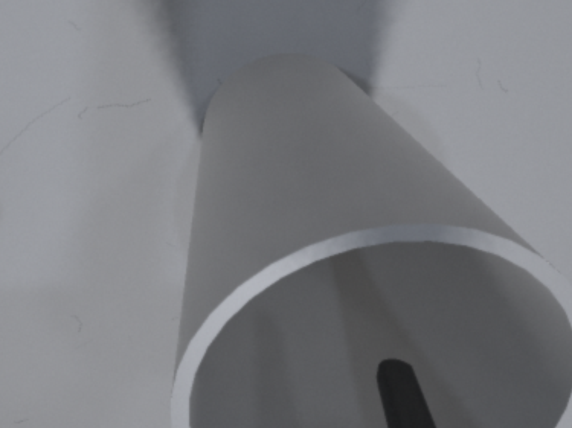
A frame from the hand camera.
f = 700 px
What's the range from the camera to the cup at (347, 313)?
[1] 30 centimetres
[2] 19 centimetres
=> 2
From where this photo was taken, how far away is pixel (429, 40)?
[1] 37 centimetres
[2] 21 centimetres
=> 2
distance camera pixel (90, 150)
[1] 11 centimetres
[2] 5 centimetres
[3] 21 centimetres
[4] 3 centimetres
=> 3
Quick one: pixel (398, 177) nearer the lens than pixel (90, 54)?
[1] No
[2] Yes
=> 2
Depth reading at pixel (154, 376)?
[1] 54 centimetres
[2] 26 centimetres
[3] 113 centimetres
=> 2
